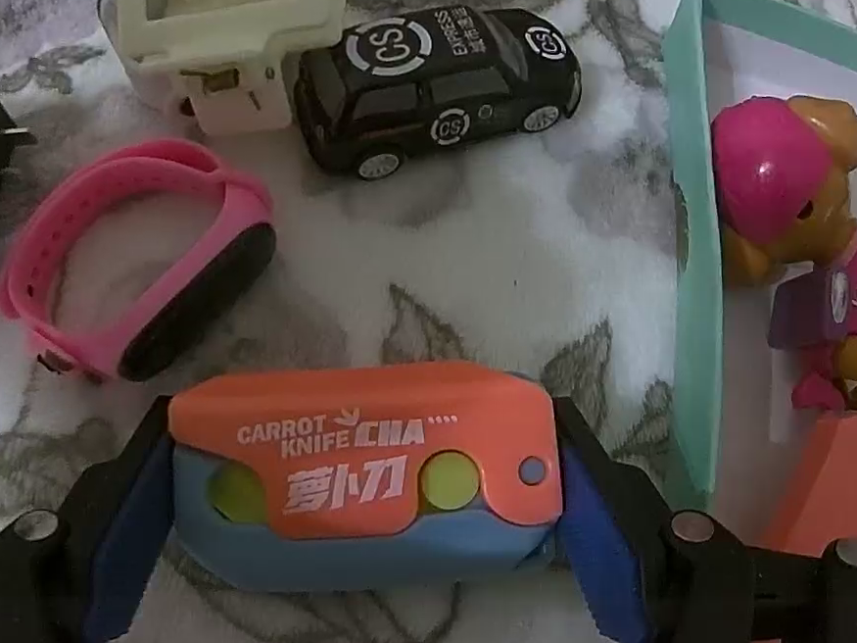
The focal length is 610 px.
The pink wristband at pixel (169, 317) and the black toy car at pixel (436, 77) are 3 inches apart.
